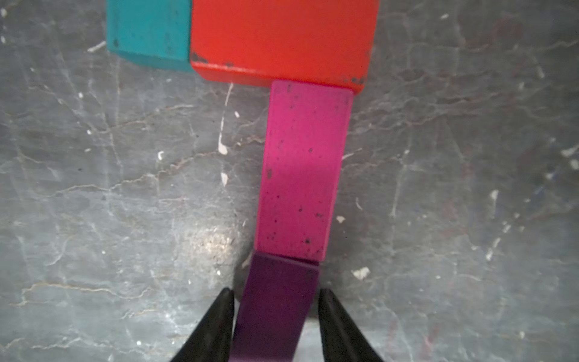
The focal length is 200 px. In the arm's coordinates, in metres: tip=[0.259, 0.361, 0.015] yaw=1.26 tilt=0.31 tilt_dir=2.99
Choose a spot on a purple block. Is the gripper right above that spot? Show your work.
Purple block: at (275, 301)
Spot straight below the gripper: (280, 297)
Error right in the image ≈ -0.002 m
Error up in the image ≈ 0.006 m
Image right, in the arm's axes = (cos(yaw), sin(yaw)) = (cos(1.26), sin(1.26)) = (0.306, 0.952)
Image up, in the arm's axes = (-sin(yaw), cos(yaw)) = (-0.952, 0.306)
Move = error right * image right + error up * image up = -0.002 * (0.306, 0.952) + 0.006 * (-0.952, 0.306) = (-0.006, 0.000) m
Goal = tip + move = (0.259, 0.361) + (-0.006, 0.000) = (0.253, 0.361) m
Length of the move = sqrt((-0.006)^2 + 0.000^2) = 0.006 m
Lined up (within 0.02 m)? 0.006 < 0.02, so yes
